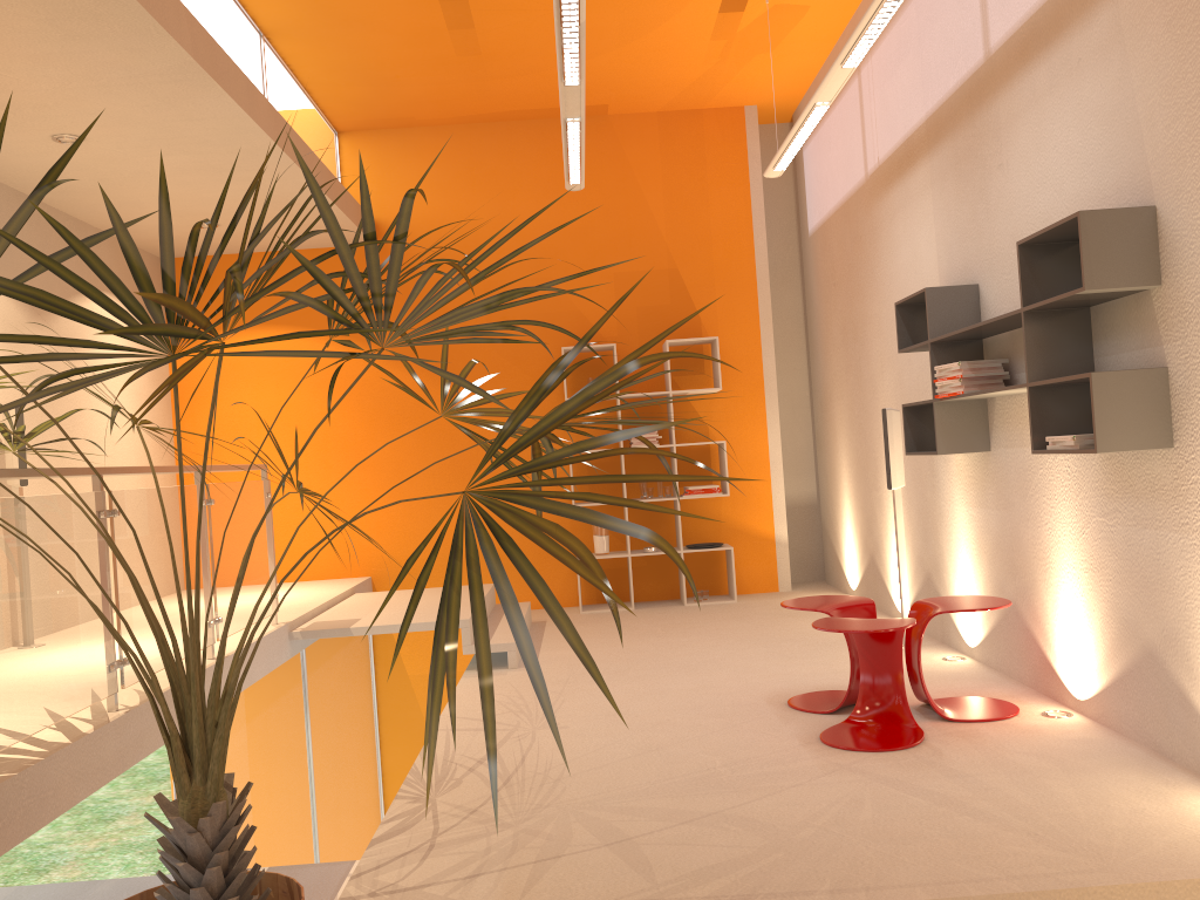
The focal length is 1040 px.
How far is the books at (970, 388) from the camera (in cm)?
466.4
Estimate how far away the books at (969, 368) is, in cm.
465.6
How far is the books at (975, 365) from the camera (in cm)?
465.4
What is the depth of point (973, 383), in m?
4.648
